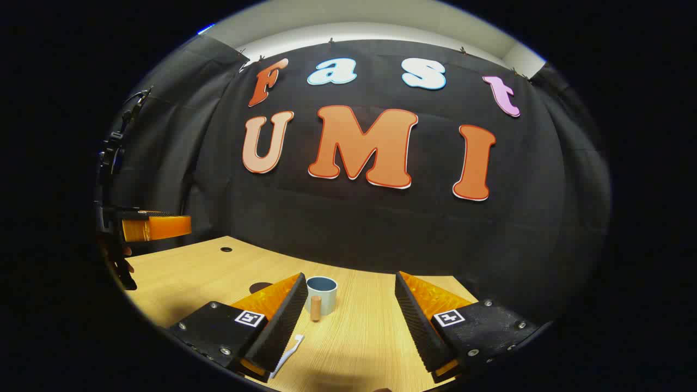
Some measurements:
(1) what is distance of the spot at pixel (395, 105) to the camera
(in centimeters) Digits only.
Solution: 52.3
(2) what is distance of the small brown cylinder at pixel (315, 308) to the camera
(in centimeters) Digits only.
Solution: 29.8
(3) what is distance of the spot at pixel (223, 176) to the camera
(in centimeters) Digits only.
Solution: 72.2
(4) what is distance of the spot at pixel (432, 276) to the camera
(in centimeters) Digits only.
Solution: 59.0
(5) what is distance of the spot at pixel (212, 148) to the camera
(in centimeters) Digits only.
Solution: 67.1
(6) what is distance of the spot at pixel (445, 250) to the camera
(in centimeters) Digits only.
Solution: 56.3
